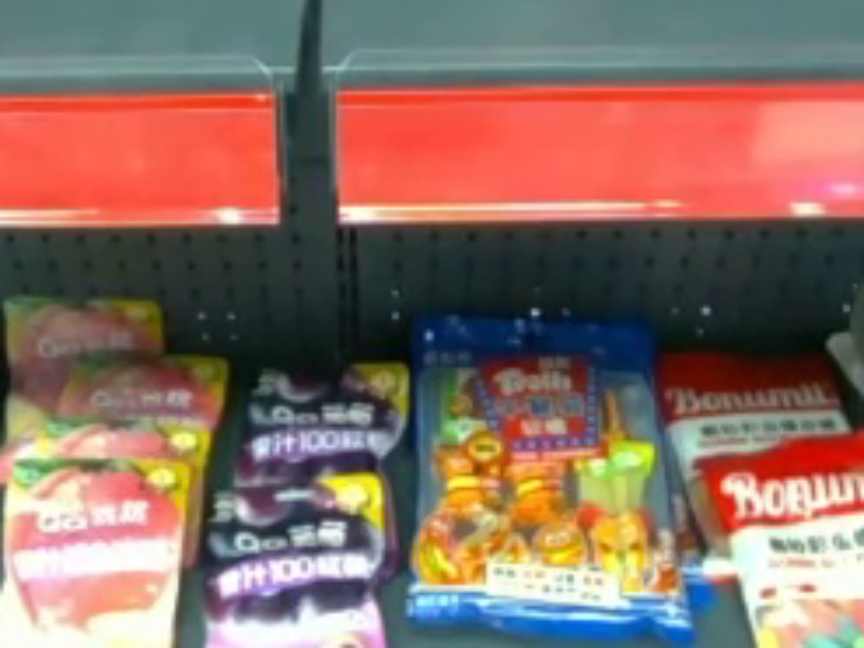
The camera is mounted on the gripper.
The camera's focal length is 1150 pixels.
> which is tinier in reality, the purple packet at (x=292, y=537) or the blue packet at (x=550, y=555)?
The purple packet
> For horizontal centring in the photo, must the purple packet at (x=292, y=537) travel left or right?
Right
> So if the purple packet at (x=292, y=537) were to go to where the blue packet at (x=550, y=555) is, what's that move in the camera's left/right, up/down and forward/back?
0.150 meters to the right, then 0.005 meters down, then 0.032 meters back
